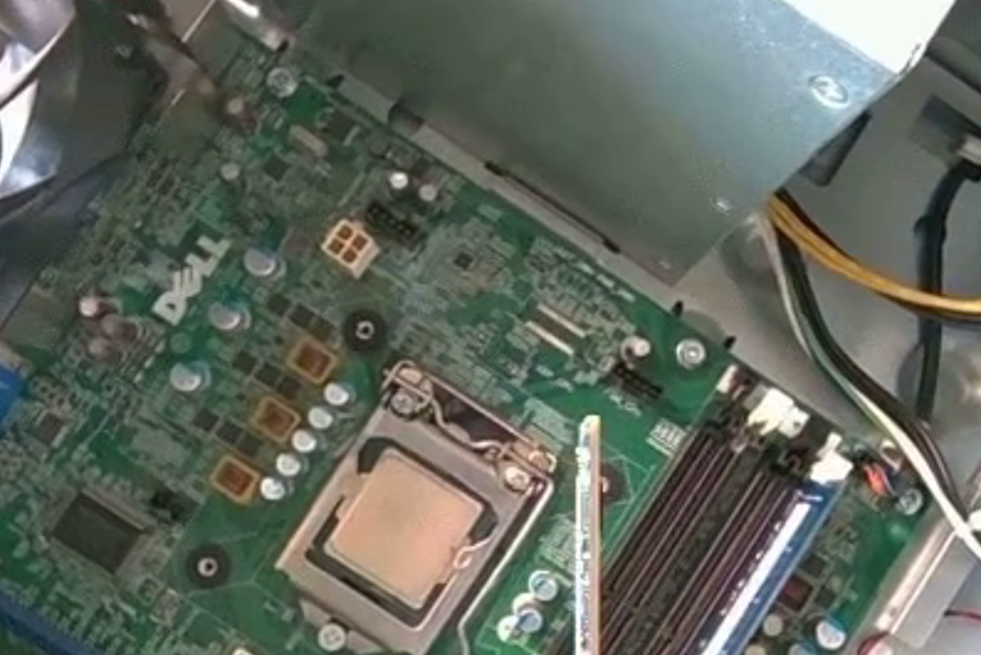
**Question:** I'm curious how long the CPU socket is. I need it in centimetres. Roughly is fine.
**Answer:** about 7 cm

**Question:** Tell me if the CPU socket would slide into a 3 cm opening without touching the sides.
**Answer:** no

